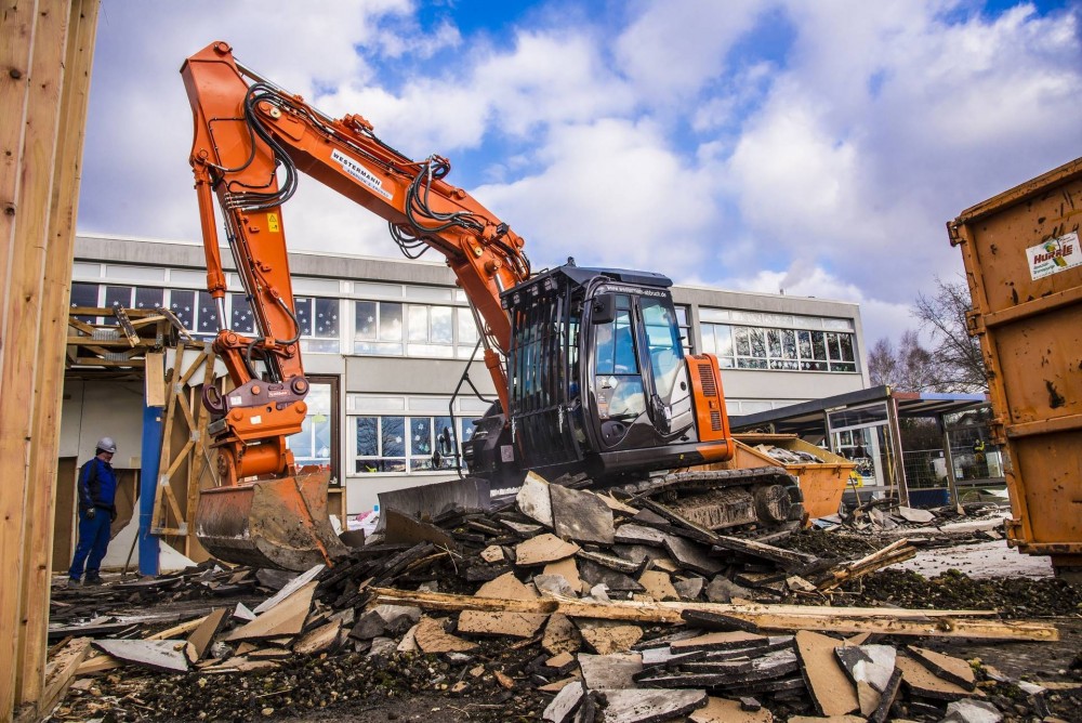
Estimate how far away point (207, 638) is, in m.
4.89
